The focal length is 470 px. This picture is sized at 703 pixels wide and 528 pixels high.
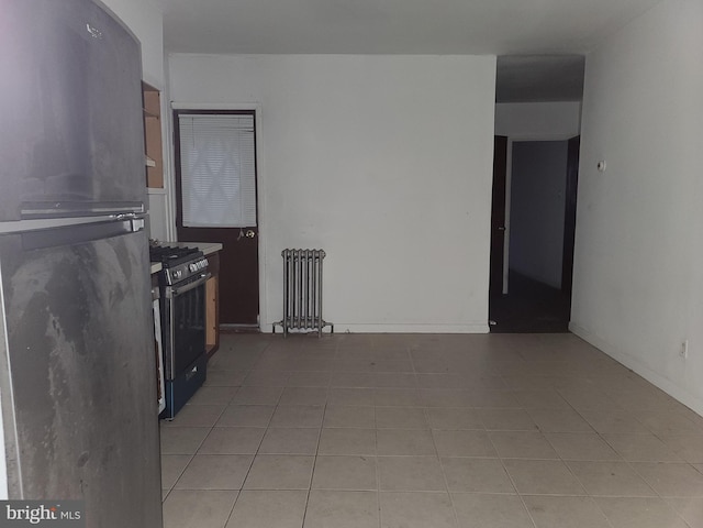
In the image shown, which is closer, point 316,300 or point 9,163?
point 9,163

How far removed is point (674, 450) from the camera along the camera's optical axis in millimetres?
2434

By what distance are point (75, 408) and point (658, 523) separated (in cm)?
214

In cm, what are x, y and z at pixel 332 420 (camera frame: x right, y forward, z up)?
(-11, 279, -93)

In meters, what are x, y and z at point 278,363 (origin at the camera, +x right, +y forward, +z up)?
(-0.59, 3.82, -0.81)

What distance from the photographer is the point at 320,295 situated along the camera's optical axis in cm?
454

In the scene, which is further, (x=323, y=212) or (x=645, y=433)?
(x=323, y=212)

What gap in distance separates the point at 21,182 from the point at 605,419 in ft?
10.0

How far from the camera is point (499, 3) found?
328cm

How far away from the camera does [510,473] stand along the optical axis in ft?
7.30

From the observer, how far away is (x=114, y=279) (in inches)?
50.8

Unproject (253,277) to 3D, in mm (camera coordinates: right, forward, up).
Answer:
(-980, 4691, -137)

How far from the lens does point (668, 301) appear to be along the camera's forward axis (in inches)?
125

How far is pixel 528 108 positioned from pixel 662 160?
338cm

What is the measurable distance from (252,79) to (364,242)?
1.88 metres

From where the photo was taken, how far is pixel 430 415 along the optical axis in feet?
9.39

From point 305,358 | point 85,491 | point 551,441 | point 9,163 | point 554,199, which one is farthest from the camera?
point 554,199

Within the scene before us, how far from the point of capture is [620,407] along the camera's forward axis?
2951mm

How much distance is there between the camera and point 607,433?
2.62 m

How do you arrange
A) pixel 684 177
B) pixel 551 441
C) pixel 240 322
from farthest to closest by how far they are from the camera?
pixel 240 322 > pixel 684 177 > pixel 551 441

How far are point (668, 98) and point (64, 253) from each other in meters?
3.67

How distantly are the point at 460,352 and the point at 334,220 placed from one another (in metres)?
1.71

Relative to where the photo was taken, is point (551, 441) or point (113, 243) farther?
point (551, 441)
